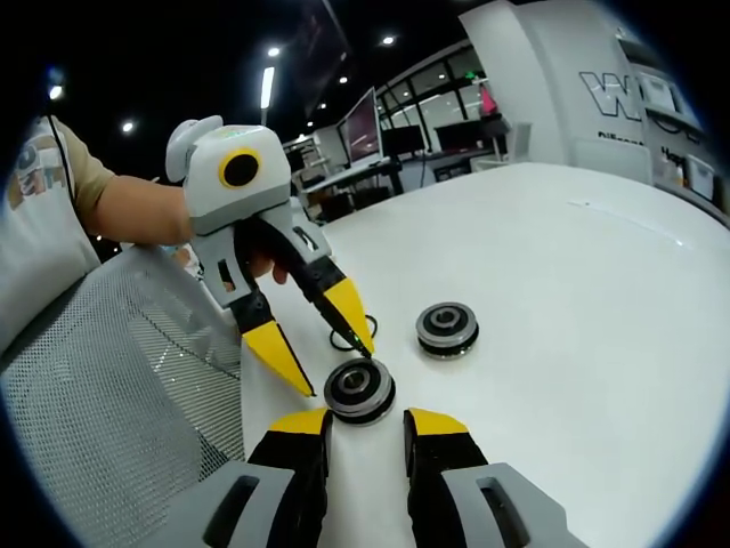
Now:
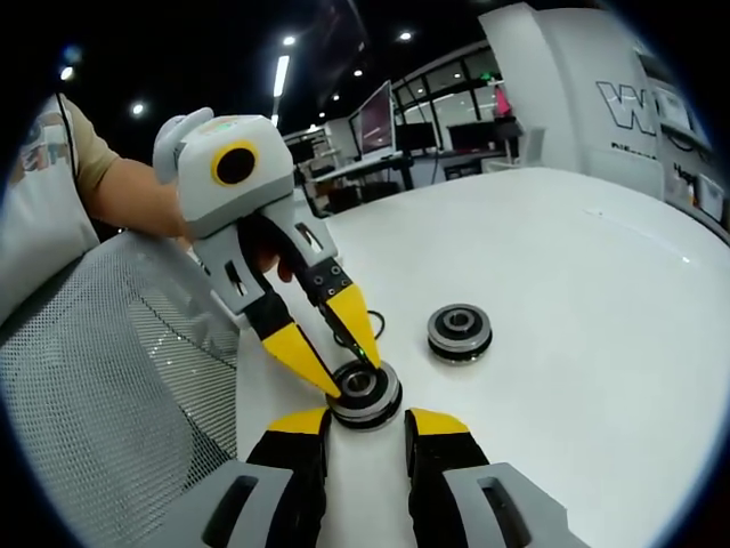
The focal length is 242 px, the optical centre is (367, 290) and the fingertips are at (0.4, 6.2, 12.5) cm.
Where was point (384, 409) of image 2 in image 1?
[378, 404]
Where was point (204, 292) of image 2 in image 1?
[205, 308]
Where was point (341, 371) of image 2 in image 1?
[338, 370]
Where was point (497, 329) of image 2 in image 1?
[485, 324]
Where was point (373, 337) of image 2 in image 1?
[369, 336]
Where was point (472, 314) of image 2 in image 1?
[458, 311]
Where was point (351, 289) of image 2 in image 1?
[347, 282]
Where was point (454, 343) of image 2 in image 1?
[442, 339]
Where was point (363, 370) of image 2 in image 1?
[358, 368]
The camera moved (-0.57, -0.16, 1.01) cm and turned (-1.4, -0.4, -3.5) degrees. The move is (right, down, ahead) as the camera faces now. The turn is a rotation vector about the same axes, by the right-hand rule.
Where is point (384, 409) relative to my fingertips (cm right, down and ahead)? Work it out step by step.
In image 1: (378, 404)
Lens distortion: small
With the camera's turn undone = (378, 404) rotated by (1.4, 0.4, 3.5) degrees = (373, 397)
Disparity in y = 397 - 409 = -12 px
Pixels from centre = 397 - 290 = 107 px
Depth = (focal length * move down - pixels from centre * move ahead) / disparity = (242 * (-0.16) - 107 * 1.01) / (-12) = (-38.72 - 108.07) / (-12) = -146.79 / (-12) = 12.2 cm
Right of the camera: about 1.0 cm
Down from the camera: about 6.6 cm
From the fingertips = (right, down, depth) - fingertips = (1.0, 6.6, 12.2) - (0.4, 6.2, 12.5) = (0.6, 0.4, -0.3) cm
Is that point where the fingertips would close? yes
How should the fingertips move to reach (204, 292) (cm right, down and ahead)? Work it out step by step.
In image 1: (205, 308)
Lens distortion: too large to triangulate
Depth: about 26.4 cm
Right of the camera: about -21.2 cm
Down from the camera: about 0.3 cm
From the fingertips = (right, down, depth) - fingertips = (-21.2, 0.3, 26.4) - (0.4, 6.2, 12.5) = (-21.6, -5.9, 13.9) cm
Is that point where the fingertips would close? no
